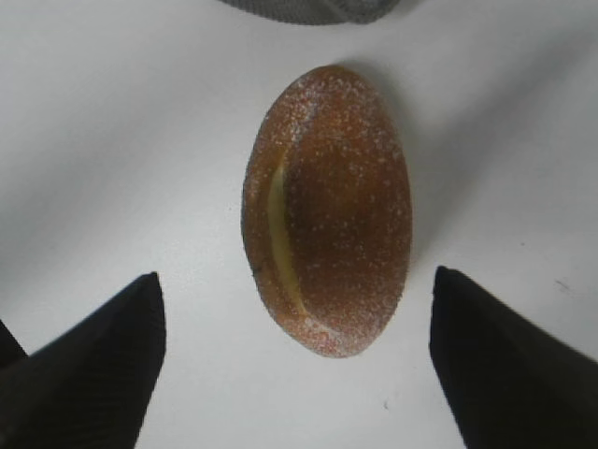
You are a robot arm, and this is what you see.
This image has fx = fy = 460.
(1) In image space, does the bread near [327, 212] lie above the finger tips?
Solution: Yes
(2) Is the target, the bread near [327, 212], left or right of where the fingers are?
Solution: Right
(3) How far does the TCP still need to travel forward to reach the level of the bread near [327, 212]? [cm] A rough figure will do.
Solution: About 4 cm
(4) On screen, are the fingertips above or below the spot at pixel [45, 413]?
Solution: Above
